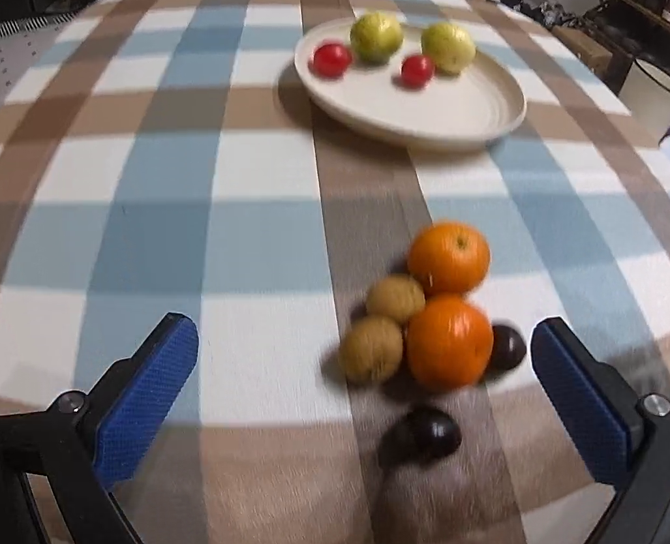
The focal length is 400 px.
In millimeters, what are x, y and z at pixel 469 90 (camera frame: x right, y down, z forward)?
(137, -182, 363)

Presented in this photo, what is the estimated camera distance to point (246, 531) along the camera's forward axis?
6.11 inches

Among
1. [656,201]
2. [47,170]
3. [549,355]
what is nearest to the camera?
[549,355]

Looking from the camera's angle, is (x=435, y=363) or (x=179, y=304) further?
(x=179, y=304)

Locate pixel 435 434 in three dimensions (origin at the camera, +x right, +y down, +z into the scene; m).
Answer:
(0.043, 0.074, 0.165)

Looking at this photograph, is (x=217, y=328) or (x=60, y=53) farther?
(x=60, y=53)

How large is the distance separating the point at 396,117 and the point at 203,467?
29.8 centimetres

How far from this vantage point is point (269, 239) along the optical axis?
24.7cm

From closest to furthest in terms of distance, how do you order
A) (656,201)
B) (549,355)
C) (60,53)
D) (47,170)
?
(549,355) → (47,170) → (656,201) → (60,53)

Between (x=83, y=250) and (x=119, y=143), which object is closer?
(x=83, y=250)

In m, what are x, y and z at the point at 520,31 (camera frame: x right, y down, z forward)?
(0.301, -0.381, 0.515)

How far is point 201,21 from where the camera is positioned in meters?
0.416

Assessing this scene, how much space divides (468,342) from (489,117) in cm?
25.5

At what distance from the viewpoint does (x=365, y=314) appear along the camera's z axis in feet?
0.738

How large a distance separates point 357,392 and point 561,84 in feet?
1.533

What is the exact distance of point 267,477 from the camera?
0.172m

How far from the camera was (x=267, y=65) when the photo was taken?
0.363 meters

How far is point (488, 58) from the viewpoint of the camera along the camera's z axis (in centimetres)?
36.5

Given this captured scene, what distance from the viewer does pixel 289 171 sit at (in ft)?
0.921

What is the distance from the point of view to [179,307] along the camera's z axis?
215mm

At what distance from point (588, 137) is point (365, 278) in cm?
31.5

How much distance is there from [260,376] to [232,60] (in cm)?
32.1

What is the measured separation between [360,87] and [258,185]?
0.156 meters
